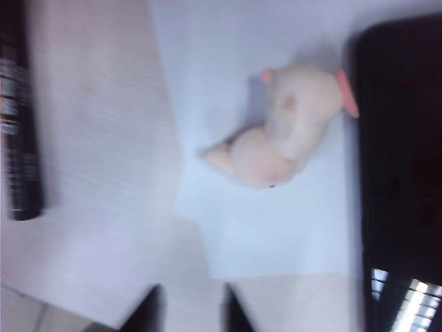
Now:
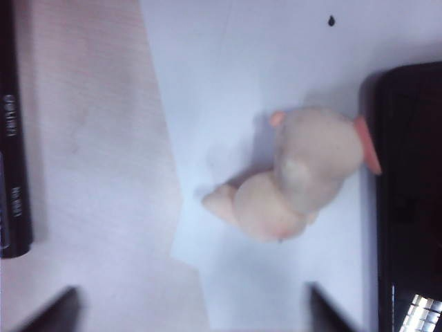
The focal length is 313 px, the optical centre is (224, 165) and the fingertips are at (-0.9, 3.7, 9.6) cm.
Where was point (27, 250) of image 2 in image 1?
[39, 213]
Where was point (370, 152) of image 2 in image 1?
[350, 98]
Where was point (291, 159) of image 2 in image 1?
[280, 108]
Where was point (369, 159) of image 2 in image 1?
[348, 104]
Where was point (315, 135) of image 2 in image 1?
[301, 85]
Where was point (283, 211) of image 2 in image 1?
[274, 157]
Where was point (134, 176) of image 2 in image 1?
[140, 139]
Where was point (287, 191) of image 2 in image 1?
[277, 138]
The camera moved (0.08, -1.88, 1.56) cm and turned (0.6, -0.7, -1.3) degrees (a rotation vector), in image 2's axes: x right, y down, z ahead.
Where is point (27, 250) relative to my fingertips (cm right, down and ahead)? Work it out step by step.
Match in image 1: (39, 213)
Lens distortion: small
Without the rotation = (39, 213) rotated by (-0.6, 0.7, 1.3) degrees = (43, 212)
Disparity in y = 212 - 250 = -38 px
Pixels from centre = 212 - 165 = 47 px
Depth = (focal length * move down - pixels from centre * move ahead) / disparity = (313 * (-1.88) - 47 * 1.56) / (-38) = (-588.44 - 73.32) / (-38) = -661.76 / (-38) = 17.4 cm
Right of the camera = (x - centre x) * depth / focal length = (27 - 224) * 17.4 / 313 = -11.0 cm
Down from the camera = (y - centre y) * depth / focal length = (250 - 165) * 17.4 / 313 = 4.7 cm
Offset = (right, down, depth) - fingertips = (-11.0, 4.7, 17.4) - (-0.9, 3.7, 9.6) = (-10.1, 1.0, 7.8) cm
If I closed now, would that point be between the fingertips? no
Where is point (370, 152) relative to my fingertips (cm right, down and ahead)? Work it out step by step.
Match in image 1: (350, 98)
Lens distortion: small
Without the rotation = (350, 98) rotated by (-0.6, 0.7, 1.3) degrees = (356, 104)
Disparity in y = 104 - 152 = -48 px
Pixels from centre = 104 - 165 = -61 px
Depth = (focal length * move down - pixels from centre * move ahead) / disparity = (313 * (-1.88) - (-61) * 1.56) / (-48) = (-588.44 - (-95.16)) / (-48) = -493.28 / (-48) = 10.3 cm
Right of the camera = (x - centre x) * depth / focal length = (370 - 224) * 10.3 / 313 = 4.8 cm
Down from the camera = (y - centre y) * depth / focal length = (152 - 165) * 10.3 / 313 = -0.4 cm
Offset = (right, down, depth) - fingertips = (4.8, -0.4, 10.3) - (-0.9, 3.7, 9.6) = (5.7, -4.1, 0.7) cm
If I closed now, would that point be between the fingertips? no
